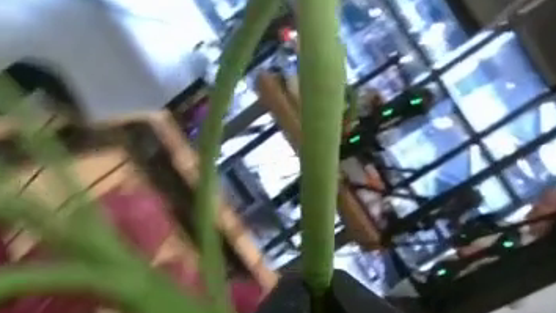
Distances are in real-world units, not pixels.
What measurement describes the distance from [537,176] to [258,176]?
7.031 feet

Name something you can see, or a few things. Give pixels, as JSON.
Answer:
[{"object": "green bean strand", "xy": [305, 258]}]

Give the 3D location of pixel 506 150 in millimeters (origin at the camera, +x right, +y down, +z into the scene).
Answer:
(1547, -35, 3506)

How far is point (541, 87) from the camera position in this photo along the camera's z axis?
3.481 metres

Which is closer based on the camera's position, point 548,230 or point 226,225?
point 548,230

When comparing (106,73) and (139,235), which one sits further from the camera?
(106,73)

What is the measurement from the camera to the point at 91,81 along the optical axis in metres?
2.382

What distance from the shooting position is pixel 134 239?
255 millimetres

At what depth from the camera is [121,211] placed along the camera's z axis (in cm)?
25.6

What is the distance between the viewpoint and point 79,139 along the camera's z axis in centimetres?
52.3

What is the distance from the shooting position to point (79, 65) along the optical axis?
7.815 feet

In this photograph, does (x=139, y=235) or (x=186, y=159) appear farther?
(x=186, y=159)

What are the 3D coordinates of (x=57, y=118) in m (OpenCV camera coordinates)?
(-0.215, -0.036, 0.493)

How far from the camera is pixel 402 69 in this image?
11.779 ft

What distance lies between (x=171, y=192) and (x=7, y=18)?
1.886 meters

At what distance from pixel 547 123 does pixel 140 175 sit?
11.395ft

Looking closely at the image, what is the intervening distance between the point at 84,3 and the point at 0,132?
2683 mm

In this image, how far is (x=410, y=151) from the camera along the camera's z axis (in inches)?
132.18
